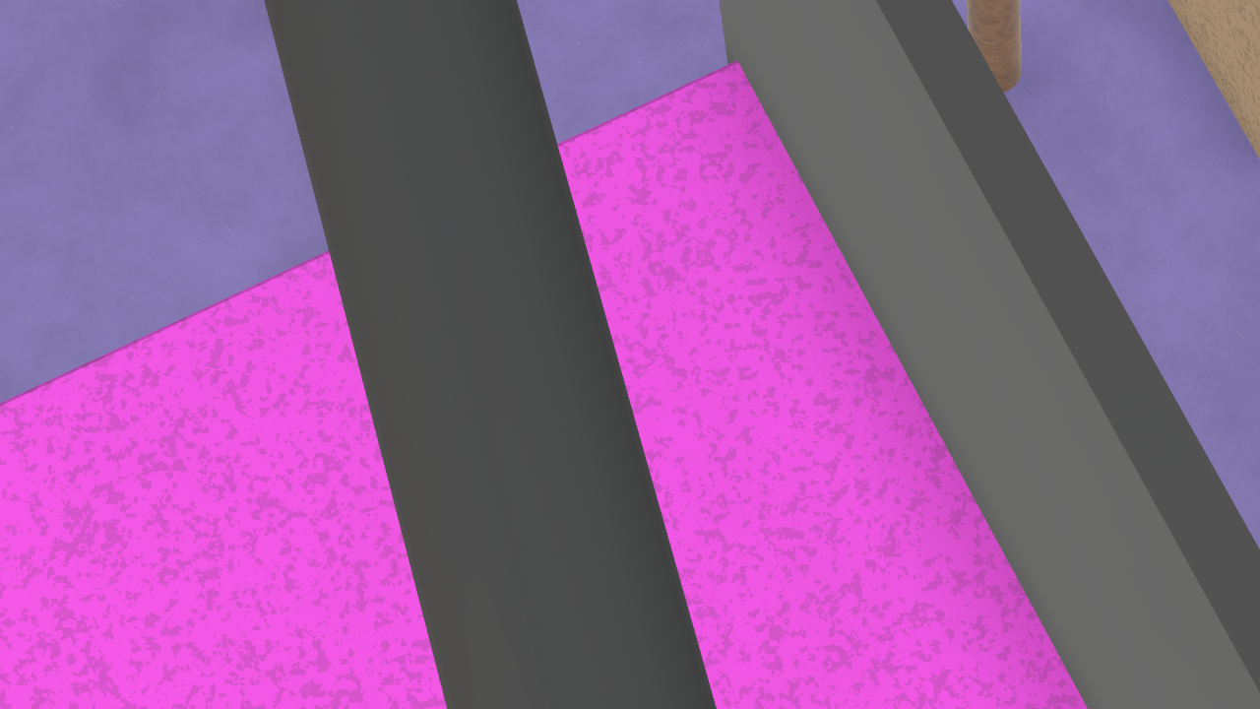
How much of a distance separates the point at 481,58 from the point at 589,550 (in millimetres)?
137

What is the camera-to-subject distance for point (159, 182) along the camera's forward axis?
301.0 centimetres

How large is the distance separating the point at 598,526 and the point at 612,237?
2.138 feet

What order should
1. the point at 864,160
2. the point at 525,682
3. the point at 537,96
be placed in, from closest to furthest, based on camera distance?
the point at 525,682
the point at 537,96
the point at 864,160

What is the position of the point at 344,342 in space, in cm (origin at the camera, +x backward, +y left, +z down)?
(-194.7, 10.0, -0.4)

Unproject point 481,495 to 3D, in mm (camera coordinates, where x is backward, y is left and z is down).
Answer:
(-1311, 35, 33)

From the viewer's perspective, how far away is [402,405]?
1.333m

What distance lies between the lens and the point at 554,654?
4.234ft

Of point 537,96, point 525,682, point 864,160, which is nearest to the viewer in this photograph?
point 525,682

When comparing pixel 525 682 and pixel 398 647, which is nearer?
pixel 525 682

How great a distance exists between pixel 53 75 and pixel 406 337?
1730mm

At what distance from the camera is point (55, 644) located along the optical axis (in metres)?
1.913

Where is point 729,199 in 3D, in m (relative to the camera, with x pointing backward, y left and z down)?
(-1.957, -0.035, -0.054)

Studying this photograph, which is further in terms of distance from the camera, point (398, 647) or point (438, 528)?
point (398, 647)

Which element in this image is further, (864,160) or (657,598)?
(864,160)

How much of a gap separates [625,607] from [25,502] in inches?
26.30

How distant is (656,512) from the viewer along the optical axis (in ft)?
4.364

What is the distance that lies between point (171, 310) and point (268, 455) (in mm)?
1057

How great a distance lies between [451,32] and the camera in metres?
1.368

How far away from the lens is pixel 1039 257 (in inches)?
63.85

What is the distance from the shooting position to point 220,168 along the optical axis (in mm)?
3011

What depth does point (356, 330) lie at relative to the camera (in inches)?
53.36

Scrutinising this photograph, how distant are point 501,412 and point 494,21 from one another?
113 millimetres
